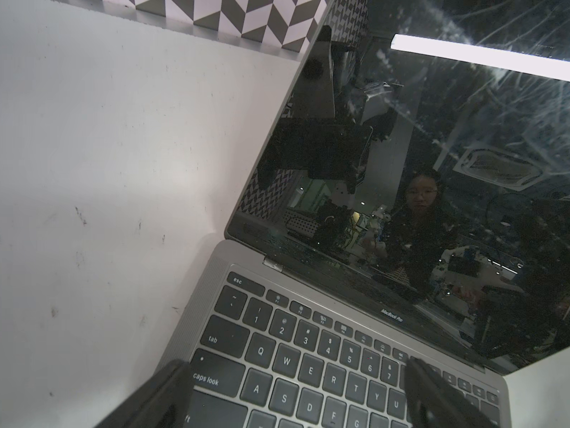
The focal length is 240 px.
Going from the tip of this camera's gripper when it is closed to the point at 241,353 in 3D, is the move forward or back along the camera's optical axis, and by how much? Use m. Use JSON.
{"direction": "forward", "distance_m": 0.060}

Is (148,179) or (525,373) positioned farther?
(525,373)

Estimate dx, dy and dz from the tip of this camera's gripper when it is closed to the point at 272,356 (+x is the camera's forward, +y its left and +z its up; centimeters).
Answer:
(6.8, 0.5, -3.8)

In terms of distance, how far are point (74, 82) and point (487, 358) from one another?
1.410 feet

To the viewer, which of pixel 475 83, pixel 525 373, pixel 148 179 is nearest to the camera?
pixel 475 83

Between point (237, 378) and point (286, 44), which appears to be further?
point (286, 44)

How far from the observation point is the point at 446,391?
6.8 cm

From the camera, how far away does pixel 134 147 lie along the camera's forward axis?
17.6 cm

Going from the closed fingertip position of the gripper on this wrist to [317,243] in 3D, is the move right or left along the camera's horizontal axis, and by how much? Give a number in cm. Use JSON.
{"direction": "right", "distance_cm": 2.8}

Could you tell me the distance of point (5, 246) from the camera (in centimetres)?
12.5

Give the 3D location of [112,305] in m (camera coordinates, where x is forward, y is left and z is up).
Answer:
(0.137, 0.103, -0.051)

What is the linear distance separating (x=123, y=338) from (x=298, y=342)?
0.112m

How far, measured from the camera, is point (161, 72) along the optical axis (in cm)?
21.2

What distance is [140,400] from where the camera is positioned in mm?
66

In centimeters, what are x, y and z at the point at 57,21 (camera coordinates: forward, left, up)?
(18.8, 18.3, 14.3)

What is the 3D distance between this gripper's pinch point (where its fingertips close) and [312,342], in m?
0.093

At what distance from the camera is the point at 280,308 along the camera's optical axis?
0.575 feet

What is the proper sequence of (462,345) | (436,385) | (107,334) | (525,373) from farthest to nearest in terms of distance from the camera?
(525,373) > (462,345) > (107,334) > (436,385)

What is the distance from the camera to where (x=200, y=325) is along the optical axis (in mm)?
150

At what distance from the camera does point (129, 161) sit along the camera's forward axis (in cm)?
17.1

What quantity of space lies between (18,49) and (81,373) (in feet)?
0.698

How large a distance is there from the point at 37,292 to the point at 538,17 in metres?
0.257

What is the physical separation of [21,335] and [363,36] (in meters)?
0.213

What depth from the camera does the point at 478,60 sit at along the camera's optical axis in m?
0.105

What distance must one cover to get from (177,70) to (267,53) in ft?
0.388

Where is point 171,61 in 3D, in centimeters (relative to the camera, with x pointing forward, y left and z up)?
(22.2, 10.6, 13.3)

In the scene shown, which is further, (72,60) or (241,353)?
(72,60)
